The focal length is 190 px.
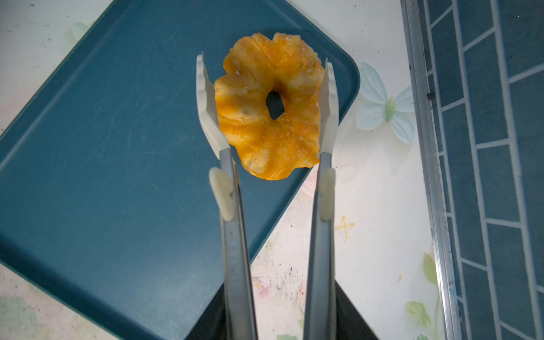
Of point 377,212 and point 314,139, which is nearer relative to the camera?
point 314,139

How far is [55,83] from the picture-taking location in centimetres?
19.8

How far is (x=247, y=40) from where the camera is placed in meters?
0.187

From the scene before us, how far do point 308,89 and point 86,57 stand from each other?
240 mm

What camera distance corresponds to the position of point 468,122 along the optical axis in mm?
264

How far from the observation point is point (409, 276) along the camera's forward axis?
0.813 ft

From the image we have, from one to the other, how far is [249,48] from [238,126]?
0.073m

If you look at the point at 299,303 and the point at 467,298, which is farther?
the point at 467,298

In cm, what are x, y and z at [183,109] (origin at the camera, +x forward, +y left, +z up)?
(21.3, 10.3, 7.1)

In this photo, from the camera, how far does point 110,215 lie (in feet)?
0.664

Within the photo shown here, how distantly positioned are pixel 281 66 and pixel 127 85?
0.168 metres

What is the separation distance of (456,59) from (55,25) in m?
0.498

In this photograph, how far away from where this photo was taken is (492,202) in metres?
0.245

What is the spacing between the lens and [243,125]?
0.180m

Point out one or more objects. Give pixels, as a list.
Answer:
- ring-shaped fake bread (265, 138)

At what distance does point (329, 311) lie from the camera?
6.4cm

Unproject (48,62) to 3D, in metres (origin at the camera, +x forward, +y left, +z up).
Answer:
(0.206, 0.244, 0.117)
